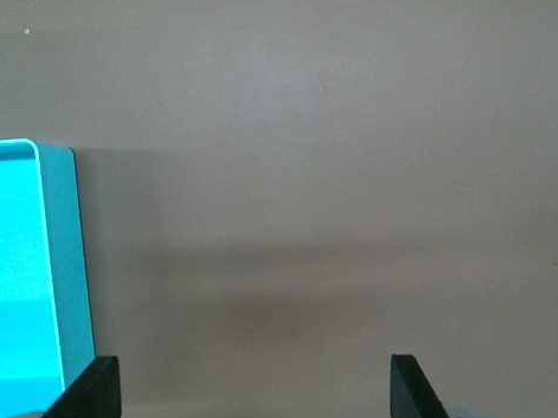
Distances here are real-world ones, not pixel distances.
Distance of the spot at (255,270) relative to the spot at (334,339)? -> 0.139 metres.
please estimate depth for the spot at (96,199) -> 0.583 metres.
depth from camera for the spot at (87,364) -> 0.580 metres.
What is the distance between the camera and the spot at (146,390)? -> 0.623 metres.
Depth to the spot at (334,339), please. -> 0.609 metres.
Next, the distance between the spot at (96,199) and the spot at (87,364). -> 0.205 metres.
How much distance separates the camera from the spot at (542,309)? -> 0.600 metres.
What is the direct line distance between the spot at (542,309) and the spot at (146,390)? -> 0.534 metres.
